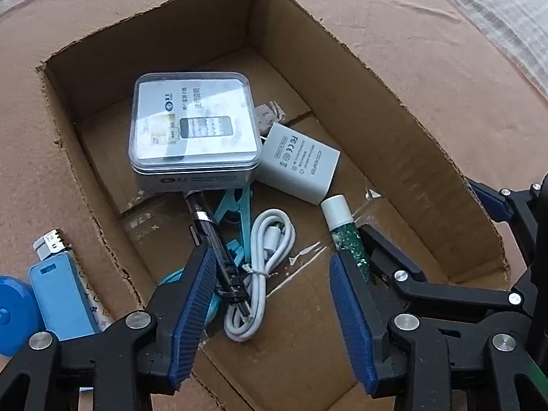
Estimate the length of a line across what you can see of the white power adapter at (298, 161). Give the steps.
Real span ≈ 3.8 cm
Endpoints: (285, 193), (309, 136)
Span in the image = √((309 − 285)² + (193 − 136)²) = 62 px
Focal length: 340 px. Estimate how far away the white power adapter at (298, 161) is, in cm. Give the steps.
Depth = focal length × real span ÷ span in the image = 340 × 3.8 ÷ 62 = 20.8 cm
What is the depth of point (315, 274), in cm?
19.3
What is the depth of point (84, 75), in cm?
18.6
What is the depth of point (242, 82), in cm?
20.4
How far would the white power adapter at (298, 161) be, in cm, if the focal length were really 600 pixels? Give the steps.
Depth = focal length × real span ÷ span in the image = 600 × 3.8 ÷ 62 = 36.8 cm
